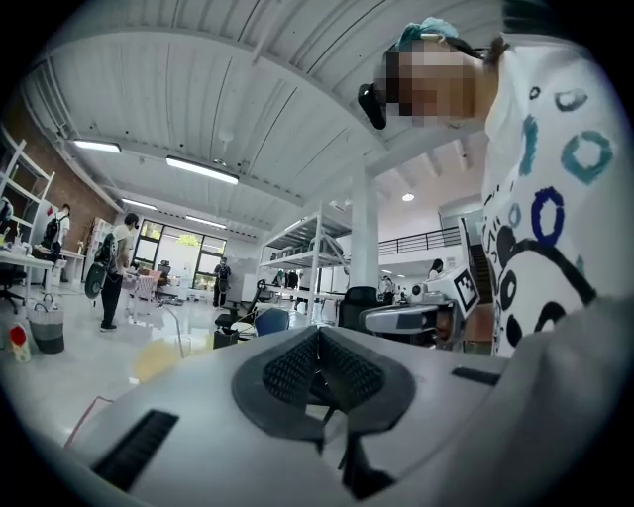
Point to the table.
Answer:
(24, 259)

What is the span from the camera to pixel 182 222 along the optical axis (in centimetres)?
462.3

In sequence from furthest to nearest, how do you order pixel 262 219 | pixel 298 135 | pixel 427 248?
pixel 427 248 → pixel 262 219 → pixel 298 135

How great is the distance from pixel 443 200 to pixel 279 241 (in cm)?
760.5

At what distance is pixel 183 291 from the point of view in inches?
171.25

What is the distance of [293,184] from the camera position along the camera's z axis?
9.136 ft

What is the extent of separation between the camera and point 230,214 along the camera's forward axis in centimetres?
408.5

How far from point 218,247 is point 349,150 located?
5.92 meters

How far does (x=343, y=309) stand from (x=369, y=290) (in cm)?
34.3

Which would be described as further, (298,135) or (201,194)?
(201,194)

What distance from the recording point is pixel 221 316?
6.845 ft

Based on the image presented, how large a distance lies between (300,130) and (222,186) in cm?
227.1

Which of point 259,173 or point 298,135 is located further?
point 259,173

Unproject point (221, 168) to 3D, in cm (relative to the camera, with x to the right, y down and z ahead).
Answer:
(-176.9, -156.6, 226.7)

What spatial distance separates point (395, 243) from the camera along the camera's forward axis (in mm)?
7177

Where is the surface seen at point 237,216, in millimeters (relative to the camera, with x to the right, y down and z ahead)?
(-2457, -1140, 4208)

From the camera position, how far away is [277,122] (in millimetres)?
1496

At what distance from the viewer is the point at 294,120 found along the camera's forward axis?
1.47 metres
